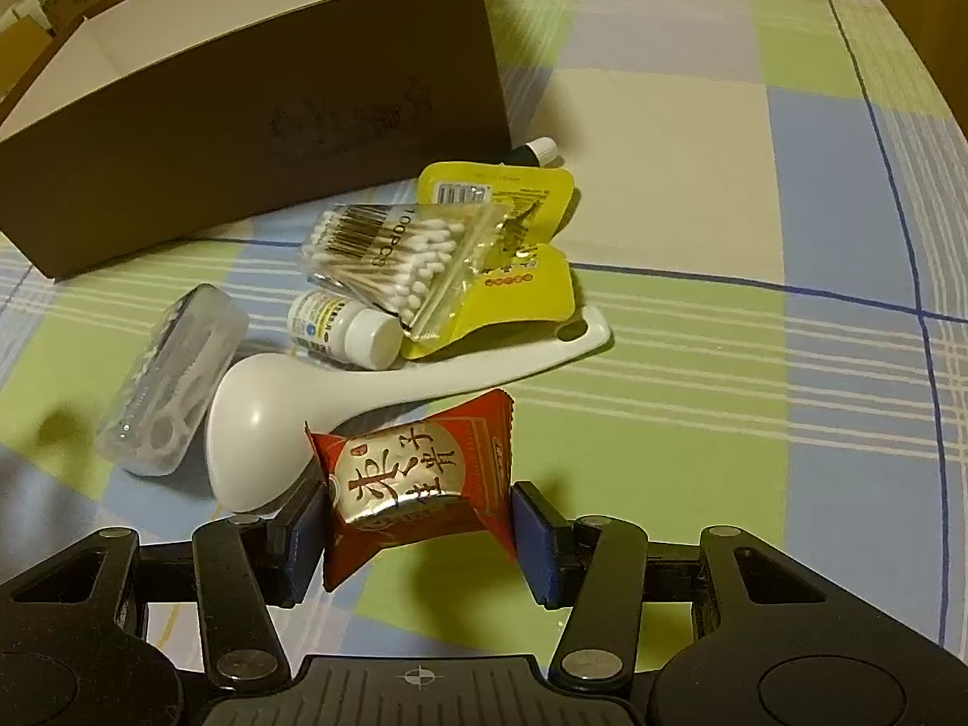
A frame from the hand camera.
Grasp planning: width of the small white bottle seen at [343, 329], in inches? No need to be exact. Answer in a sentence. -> The real-world width of the small white bottle seen at [343, 329] is close to 1 inch.
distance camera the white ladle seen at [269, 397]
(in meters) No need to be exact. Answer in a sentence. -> The white ladle seen at [269, 397] sits 0.23 meters from the camera.
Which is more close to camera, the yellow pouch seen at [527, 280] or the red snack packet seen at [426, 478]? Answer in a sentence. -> In the depth comparison of the yellow pouch seen at [527, 280] and the red snack packet seen at [426, 478], the closer one is the red snack packet.
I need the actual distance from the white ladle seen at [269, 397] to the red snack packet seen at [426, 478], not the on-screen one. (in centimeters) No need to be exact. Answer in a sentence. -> A string stretched from the white ladle seen at [269, 397] to the red snack packet seen at [426, 478] would measure 12 centimeters.
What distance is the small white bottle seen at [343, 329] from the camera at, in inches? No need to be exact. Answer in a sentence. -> The camera sees the small white bottle seen at [343, 329] at a depth of 10 inches.
